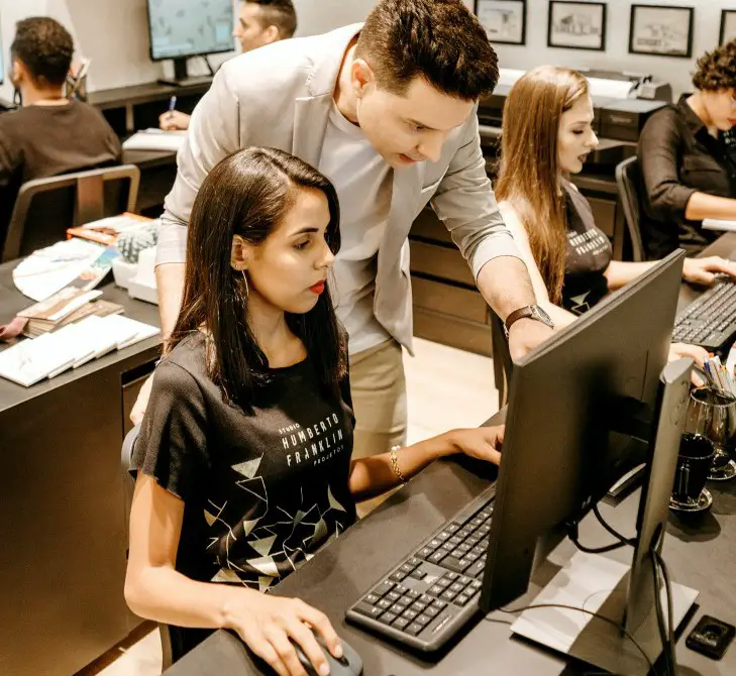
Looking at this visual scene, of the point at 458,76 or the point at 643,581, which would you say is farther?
the point at 458,76

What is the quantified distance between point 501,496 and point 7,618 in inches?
57.8

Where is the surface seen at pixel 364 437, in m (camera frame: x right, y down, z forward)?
(-0.01, 0.22, 2.18)

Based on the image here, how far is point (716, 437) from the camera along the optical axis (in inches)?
64.7

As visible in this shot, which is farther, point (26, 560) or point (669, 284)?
point (26, 560)

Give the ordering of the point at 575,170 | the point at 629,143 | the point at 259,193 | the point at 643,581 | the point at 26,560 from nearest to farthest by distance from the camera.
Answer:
the point at 643,581 < the point at 259,193 < the point at 26,560 < the point at 575,170 < the point at 629,143

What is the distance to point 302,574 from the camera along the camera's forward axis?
52.1 inches

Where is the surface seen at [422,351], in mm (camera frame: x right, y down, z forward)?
(234, 59, 4188)

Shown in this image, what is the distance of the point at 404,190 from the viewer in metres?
1.87

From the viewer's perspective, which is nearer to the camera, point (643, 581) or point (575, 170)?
point (643, 581)

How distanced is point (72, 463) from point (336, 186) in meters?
0.87

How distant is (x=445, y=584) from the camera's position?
1273mm

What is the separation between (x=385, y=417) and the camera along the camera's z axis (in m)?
2.18

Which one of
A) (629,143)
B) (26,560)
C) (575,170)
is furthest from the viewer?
(629,143)

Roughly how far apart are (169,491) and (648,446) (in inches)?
25.3

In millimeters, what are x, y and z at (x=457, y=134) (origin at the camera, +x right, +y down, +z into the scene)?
(174, -395, 1892)

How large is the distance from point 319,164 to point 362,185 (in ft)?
0.30

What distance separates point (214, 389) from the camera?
55.4 inches

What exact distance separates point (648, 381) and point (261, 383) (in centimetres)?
56

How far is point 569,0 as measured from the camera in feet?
14.1

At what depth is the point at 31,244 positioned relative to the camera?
128 inches

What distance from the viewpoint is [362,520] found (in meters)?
1.45

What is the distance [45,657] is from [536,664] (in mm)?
1427
